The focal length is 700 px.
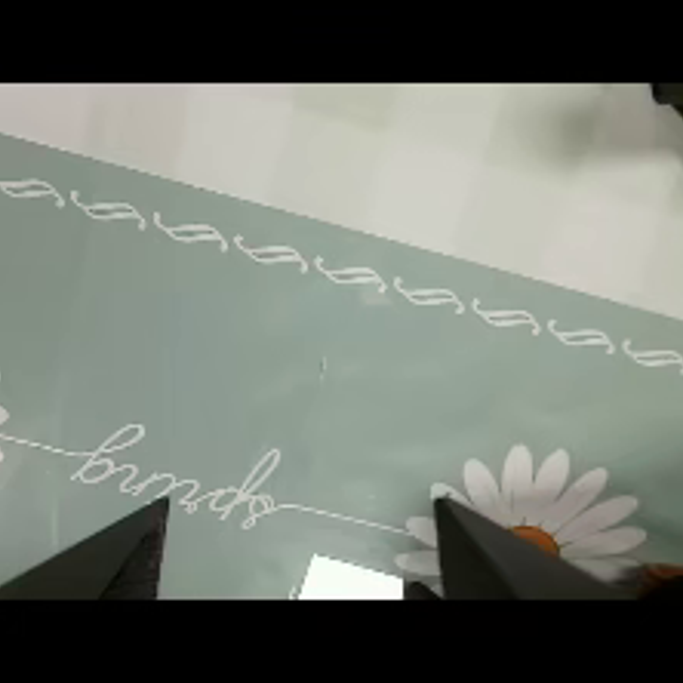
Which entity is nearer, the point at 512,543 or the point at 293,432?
the point at 512,543

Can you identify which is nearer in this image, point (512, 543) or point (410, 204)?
point (512, 543)

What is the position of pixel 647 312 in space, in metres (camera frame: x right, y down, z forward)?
(0.138, -0.013, 0.331)

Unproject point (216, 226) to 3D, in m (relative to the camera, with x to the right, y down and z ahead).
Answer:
(-0.054, -0.050, 0.308)

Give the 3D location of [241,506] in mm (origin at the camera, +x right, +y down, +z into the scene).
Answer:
(-50, 82, 346)

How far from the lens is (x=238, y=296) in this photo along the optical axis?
31.7 cm

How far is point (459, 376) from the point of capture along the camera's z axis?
33.3 centimetres

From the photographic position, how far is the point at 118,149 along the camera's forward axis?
29.8 centimetres

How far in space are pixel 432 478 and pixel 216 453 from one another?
0.106m

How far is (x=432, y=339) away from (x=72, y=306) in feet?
0.542

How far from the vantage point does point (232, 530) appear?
1.149 feet

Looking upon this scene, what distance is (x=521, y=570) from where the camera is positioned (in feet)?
0.474

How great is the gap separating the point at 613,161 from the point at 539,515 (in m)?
0.168

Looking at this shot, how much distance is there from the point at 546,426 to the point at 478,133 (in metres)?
0.138

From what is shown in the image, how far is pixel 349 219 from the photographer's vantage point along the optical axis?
1.020 feet

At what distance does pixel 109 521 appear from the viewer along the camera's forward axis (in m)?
0.346

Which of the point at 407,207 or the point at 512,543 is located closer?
the point at 512,543

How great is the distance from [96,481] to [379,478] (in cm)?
14.0

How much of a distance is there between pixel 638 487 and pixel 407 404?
123 mm

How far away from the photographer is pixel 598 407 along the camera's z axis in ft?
1.118

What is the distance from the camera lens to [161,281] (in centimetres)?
31.4
